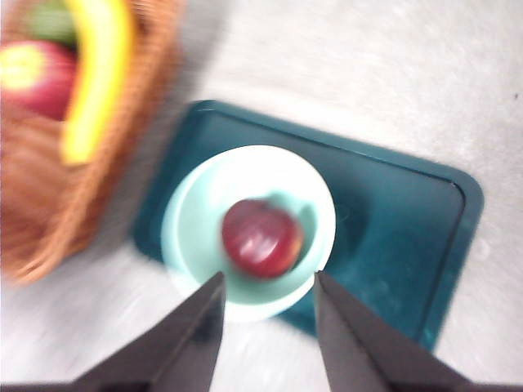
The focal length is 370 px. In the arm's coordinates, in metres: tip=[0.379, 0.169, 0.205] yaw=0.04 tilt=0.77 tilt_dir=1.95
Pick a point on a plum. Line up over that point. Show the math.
Plum: at (261, 237)
Where the gripper would land: (336, 308)
Gap right in the image ≈ -0.040 m
Gap up in the image ≈ 0.044 m
Image right, in the arm's axes = (cos(yaw), sin(yaw)) = (cos(0.04), sin(0.04)) = (0.999, 0.040)
Image up, in the arm's axes = (-sin(yaw), cos(yaw)) = (-0.040, 0.999)
Move = gap right · image right + gap up · image up = -0.040 · (0.999, 0.040) + 0.044 · (-0.040, 0.999) = (-0.042, 0.042) m
New position = tip + move = (0.379, 0.169) + (-0.042, 0.042) = (0.337, 0.211) m
Length of the move = √((-0.042)² + 0.042²) = 0.059 m
Lined up already (within 0.02 m)? 0.059 ≥ 0.02, so no
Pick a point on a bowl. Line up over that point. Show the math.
Bowl: at (188, 220)
Where the gripper would land: (336, 308)
Gap right in the image ≈ -0.103 m
Gap up in the image ≈ 0.062 m
Image right, in the arm's axes = (cos(yaw), sin(yaw)) = (cos(0.04), sin(0.04)) = (0.999, 0.040)
Image up, in the arm's axes = (-sin(yaw), cos(yaw)) = (-0.040, 0.999)
Move = gap right · image right + gap up · image up = -0.103 · (0.999, 0.040) + 0.062 · (-0.040, 0.999) = (-0.105, 0.058) m
New position = tip + move = (0.379, 0.169) + (-0.105, 0.058) = (0.274, 0.227) m
Length of the move = √((-0.105)² + 0.058²) = 0.120 m
Lined up already (within 0.02 m)? 0.120 ≥ 0.02, so no
